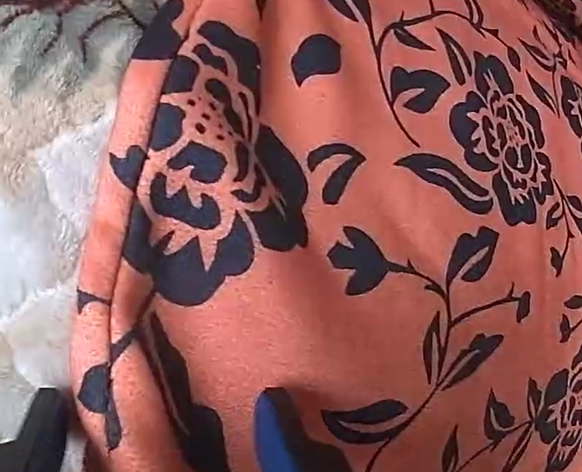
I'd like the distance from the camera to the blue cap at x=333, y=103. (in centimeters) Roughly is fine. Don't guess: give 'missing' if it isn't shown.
missing
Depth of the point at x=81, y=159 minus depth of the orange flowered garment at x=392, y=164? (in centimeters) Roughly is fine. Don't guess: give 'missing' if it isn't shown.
-4 cm
